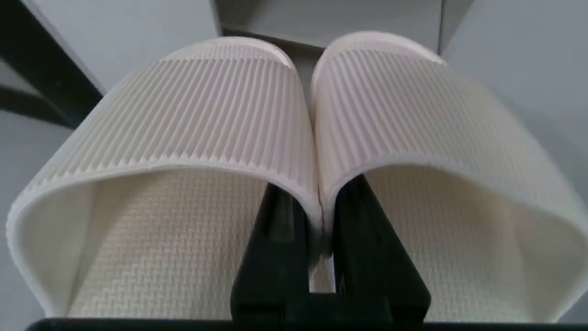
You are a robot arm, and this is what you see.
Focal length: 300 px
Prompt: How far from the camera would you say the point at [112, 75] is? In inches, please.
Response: 18.7 inches

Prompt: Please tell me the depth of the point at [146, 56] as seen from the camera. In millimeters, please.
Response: 424 millimeters

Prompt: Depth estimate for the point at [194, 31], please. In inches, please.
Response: 14.7 inches

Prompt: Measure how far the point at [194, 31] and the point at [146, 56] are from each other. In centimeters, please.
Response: 10.0 centimeters

